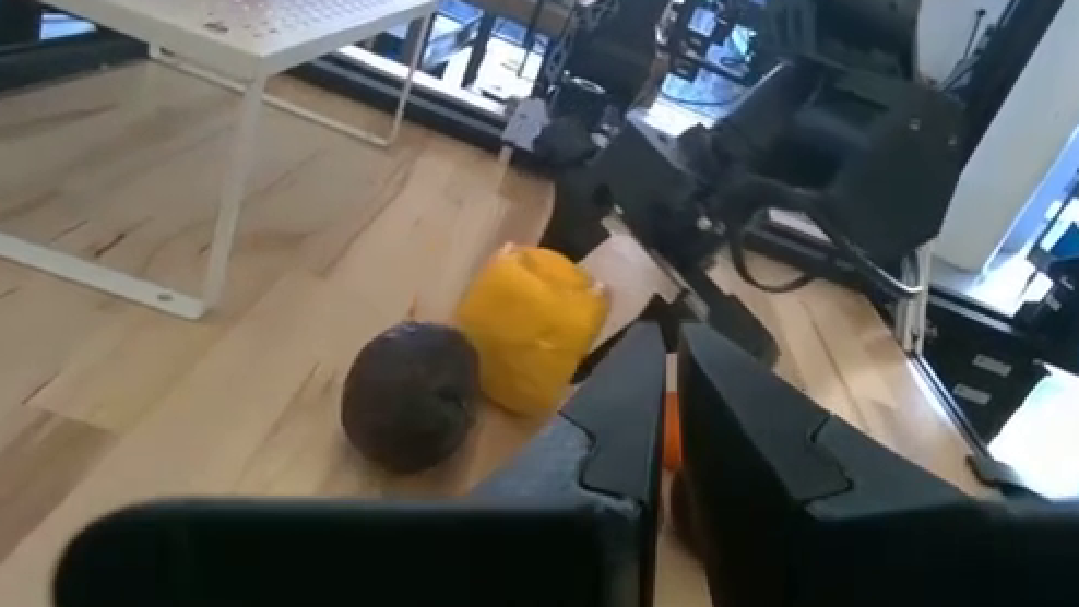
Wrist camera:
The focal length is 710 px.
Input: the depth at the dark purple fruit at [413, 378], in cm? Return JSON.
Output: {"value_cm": 28.5}
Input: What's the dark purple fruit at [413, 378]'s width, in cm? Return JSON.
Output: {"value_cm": 5.3}
